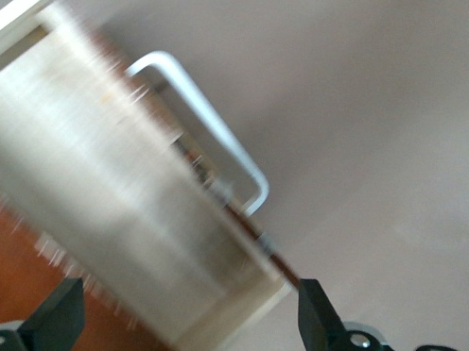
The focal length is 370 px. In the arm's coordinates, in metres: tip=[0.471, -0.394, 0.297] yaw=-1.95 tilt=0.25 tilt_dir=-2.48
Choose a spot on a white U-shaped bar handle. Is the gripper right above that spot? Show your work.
White U-shaped bar handle: pixel (165, 62)
Spot straight below the gripper: (160, 176)
Gap right in the picture ≈ 0.008 m
Gap up in the picture ≈ 0.102 m
Picture right, in the arm's axes = (cos(yaw), sin(yaw)) = (cos(-1.95), sin(-1.95)) = (-0.370, -0.929)
Picture up, in the arm's axes = (-sin(yaw), cos(yaw)) = (0.929, -0.370)
Move = gap right × picture right + gap up × picture up = 0.008 × (-0.370, -0.929) + 0.102 × (0.929, -0.370) = (0.092, -0.045) m
Target = tip + move = (0.471, -0.394) + (0.092, -0.045) = (0.563, -0.439) m
Distance to move = √(0.092² + (-0.045)²) = 0.102 m
Lined up (within 0.02 m)? 0.102 ≥ 0.02, so no
